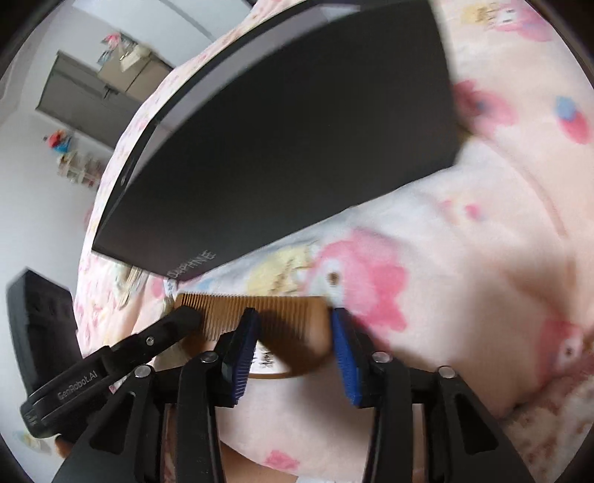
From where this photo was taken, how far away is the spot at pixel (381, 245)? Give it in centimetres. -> Roughly 11.3 cm from the viewpoint.
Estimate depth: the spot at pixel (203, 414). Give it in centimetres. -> I'd estimate 5.0 cm.
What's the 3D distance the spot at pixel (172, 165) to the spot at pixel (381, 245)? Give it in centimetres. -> Somewhere around 11.2 cm.
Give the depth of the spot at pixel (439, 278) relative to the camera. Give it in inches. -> Its depth is about 3.6 in.
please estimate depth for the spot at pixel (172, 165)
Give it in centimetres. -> 9.2 cm, roughly.
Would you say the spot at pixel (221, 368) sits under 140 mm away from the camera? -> Yep
